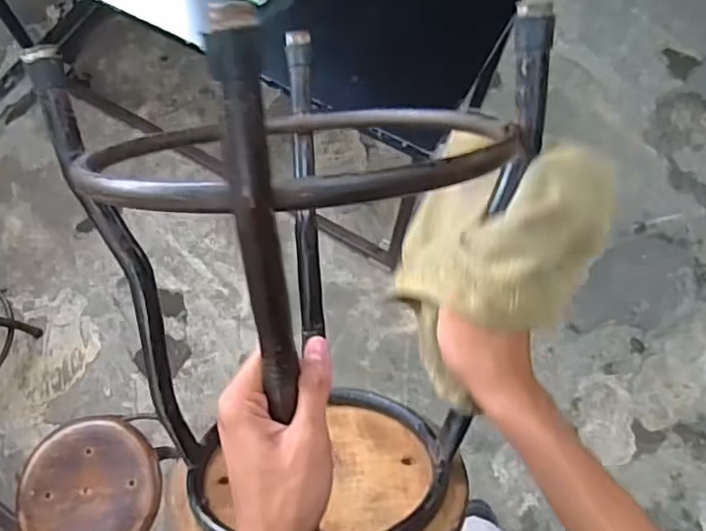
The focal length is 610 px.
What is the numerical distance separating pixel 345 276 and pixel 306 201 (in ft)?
4.13

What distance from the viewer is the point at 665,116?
175.2cm

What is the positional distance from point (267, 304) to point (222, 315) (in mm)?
1251

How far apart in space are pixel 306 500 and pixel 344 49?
2.898 ft

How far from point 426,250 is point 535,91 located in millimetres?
154

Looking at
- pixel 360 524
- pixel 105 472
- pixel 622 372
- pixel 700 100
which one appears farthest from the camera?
pixel 700 100

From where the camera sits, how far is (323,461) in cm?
35.4

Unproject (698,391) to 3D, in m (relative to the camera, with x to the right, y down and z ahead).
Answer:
(0.810, 0.293, 1.552)

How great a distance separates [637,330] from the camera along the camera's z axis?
1577 millimetres

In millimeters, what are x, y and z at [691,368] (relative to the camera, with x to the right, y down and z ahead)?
(803, 242, 1565)

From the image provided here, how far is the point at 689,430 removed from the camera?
1512 millimetres

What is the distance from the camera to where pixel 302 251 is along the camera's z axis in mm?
621

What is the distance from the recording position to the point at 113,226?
1.529ft

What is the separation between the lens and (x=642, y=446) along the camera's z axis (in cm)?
149.2

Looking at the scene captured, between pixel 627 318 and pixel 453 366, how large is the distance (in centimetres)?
126.4

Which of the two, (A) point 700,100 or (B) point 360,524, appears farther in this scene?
(A) point 700,100

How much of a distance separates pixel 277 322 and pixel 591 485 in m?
0.24

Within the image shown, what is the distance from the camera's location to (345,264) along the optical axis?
5.159 feet

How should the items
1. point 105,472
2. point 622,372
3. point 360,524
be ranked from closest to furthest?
point 360,524 < point 105,472 < point 622,372

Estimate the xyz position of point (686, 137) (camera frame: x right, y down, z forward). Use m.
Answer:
(0.901, -0.355, 1.739)

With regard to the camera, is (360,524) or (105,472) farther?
(105,472)

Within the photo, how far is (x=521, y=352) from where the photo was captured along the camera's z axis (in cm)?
45.8

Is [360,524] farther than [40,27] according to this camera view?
No
